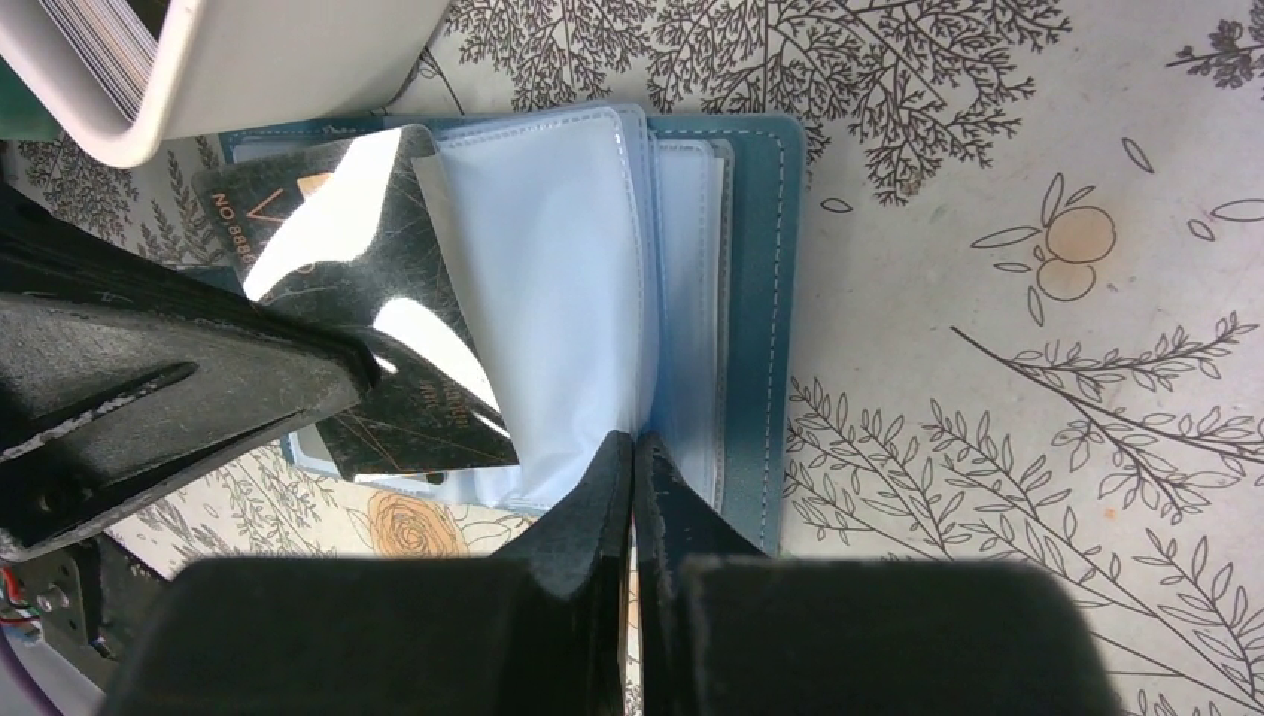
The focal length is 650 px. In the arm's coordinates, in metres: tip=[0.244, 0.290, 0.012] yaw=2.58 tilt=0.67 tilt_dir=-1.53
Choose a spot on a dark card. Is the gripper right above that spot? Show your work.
Dark card: at (318, 212)
Going straight down, the gripper lands at: (649, 430)
Gap right in the image ≈ -0.081 m
Gap up in the image ≈ 0.051 m
Image right, in the arm's axes = (cos(yaw), sin(yaw)) = (cos(2.58), sin(2.58)) = (-0.846, 0.533)
Image up, in the arm's axes = (-sin(yaw), cos(yaw)) = (-0.533, -0.846)
Move = gap right × image right + gap up × image up = -0.081 × (-0.846, 0.533) + 0.051 × (-0.533, -0.846) = (0.041, -0.086) m
Target = tip + move = (0.244, 0.290) + (0.041, -0.086) = (0.285, 0.204) m
Distance to move = √(0.041² + (-0.086)²) = 0.095 m
Lined up (within 0.02 m)? 0.095 ≥ 0.02, so no
